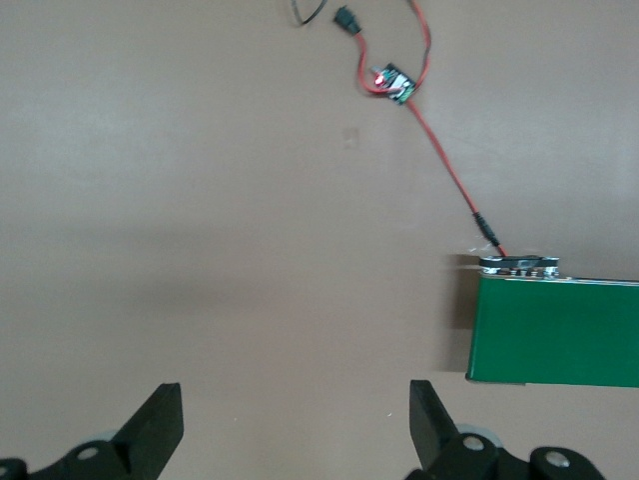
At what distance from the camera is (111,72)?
52.9 cm

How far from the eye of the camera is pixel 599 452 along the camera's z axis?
2.102 feet

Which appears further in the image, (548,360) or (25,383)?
(25,383)

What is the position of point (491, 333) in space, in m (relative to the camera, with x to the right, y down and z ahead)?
(0.233, 0.123, 0.531)

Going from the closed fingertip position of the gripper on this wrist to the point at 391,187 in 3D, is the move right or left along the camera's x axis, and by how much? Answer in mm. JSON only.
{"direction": "right", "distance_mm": 111}

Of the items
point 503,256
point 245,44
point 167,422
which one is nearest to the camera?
point 167,422

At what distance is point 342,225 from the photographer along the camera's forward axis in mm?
570

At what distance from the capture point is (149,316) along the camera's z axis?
23.14 inches

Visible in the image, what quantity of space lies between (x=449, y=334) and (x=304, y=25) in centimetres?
49.8

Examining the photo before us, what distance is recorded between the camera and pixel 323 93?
53.8 cm

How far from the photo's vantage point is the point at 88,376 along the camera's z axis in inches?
23.71

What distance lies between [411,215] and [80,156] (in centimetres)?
48.4

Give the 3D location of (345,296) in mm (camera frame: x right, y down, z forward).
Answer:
(35, 79, 588)

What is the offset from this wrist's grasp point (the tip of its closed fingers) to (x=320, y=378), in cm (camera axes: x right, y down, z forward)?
(0.8, 14.9, 44.6)

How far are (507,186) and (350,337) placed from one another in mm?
324

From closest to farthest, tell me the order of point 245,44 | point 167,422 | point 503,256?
point 167,422 < point 245,44 < point 503,256

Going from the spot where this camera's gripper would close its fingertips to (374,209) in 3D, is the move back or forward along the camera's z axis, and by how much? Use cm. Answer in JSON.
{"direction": "forward", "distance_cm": 40.3}

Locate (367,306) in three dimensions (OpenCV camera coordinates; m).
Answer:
(0.069, 0.095, 0.591)

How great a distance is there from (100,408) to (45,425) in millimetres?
94

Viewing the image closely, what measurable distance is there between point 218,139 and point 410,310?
1.248 ft

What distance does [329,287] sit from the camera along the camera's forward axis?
23.05 inches

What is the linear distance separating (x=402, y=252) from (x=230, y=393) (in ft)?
1.147

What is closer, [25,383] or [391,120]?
[391,120]

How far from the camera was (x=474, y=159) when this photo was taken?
0.557 meters

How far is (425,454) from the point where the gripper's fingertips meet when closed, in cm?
5.8

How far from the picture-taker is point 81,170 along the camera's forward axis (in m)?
0.550

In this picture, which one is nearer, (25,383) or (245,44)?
(245,44)
